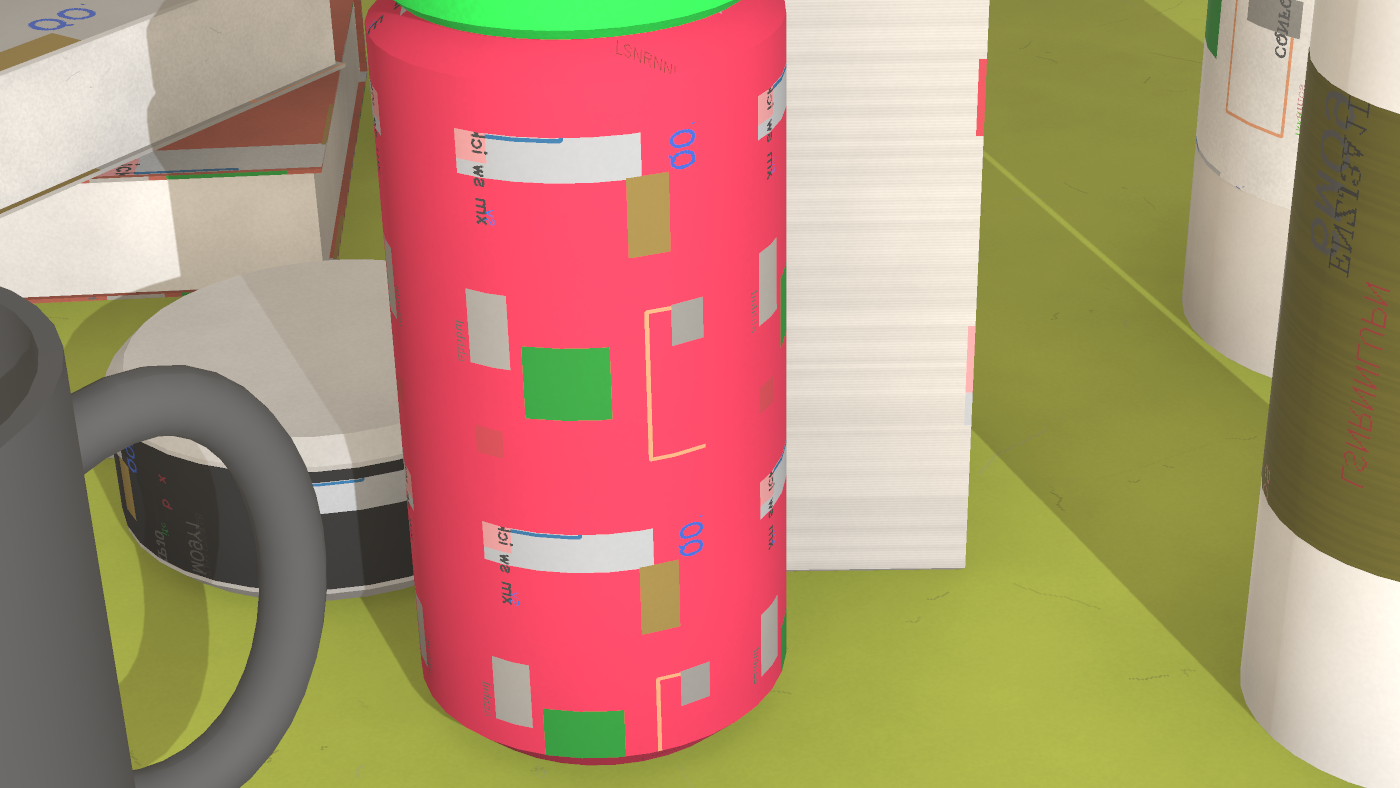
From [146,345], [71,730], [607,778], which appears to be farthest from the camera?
[146,345]

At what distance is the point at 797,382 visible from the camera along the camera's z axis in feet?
1.377

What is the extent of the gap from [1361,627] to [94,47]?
315 mm

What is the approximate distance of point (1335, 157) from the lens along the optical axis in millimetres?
343

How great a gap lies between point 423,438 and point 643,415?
3.9 cm

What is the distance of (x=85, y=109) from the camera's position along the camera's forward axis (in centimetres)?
53.3

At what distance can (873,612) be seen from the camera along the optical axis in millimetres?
427

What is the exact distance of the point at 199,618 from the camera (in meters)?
0.429

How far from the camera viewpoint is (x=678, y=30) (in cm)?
33.1

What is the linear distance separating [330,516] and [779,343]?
0.100 m

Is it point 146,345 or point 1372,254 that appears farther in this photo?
point 146,345

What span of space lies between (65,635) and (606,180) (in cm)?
10.0

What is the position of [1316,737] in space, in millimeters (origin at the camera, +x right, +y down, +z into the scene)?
(101, 57, 381)

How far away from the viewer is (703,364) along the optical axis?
35.2 centimetres

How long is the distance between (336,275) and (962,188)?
0.469 feet

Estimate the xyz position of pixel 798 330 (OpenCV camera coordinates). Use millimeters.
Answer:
(18, -11, 415)

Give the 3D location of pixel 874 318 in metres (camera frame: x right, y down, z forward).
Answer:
(0.031, -0.013, 0.414)

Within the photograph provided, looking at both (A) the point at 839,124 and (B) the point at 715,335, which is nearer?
(B) the point at 715,335

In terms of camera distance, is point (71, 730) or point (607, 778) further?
point (607, 778)

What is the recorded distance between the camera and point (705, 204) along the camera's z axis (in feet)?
1.116

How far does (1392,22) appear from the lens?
326mm

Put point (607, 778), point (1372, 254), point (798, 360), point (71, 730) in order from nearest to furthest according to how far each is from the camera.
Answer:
point (71, 730)
point (1372, 254)
point (607, 778)
point (798, 360)
